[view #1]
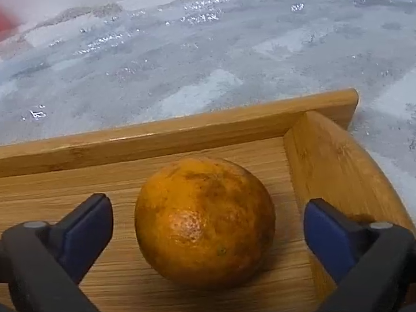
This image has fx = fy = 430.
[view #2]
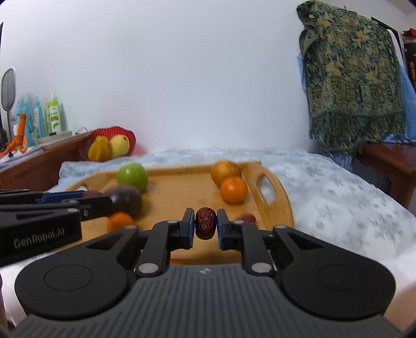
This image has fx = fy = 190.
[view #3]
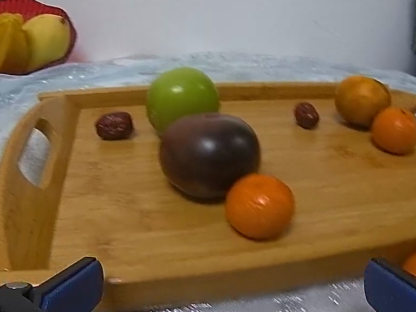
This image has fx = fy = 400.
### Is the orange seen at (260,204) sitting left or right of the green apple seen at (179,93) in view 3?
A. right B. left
A

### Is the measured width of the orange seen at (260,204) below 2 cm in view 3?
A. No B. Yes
A

